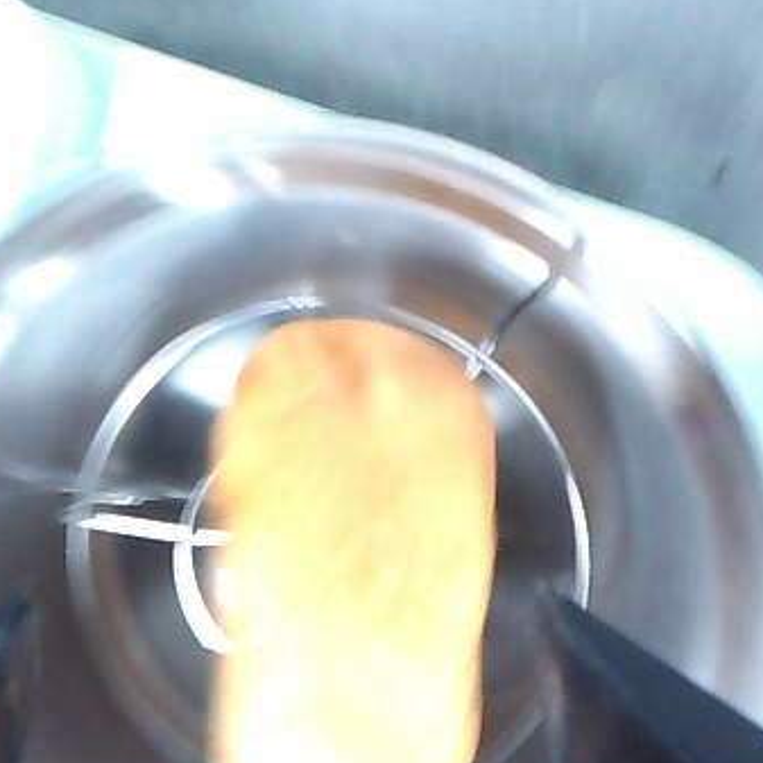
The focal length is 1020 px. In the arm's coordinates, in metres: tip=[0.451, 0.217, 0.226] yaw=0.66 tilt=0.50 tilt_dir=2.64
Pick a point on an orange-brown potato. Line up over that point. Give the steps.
Orange-brown potato: pixel (356, 431)
Where the gripper would land: (359, 576)
Error right in the picture ≈ -0.001 m
Error up in the picture ≈ 0.028 m
Picture right, in the arm's axes = (cos(yaw), sin(yaw)) = (cos(0.66), sin(0.66)) = (0.790, 0.613)
Picture up, in the arm's axes = (-sin(yaw), cos(yaw)) = (-0.613, 0.790)
Move = error right × picture right + error up × picture up = -0.001 × (0.790, 0.613) + 0.028 × (-0.613, 0.790) = (-0.018, 0.022) m
Target = tip + move = (0.451, 0.217) + (-0.018, 0.022) = (0.433, 0.239) m
Length of the move = √((-0.018)² + 0.022²) = 0.028 m
Already lined up (within 0.02 m)? 0.028 ≥ 0.02, so no
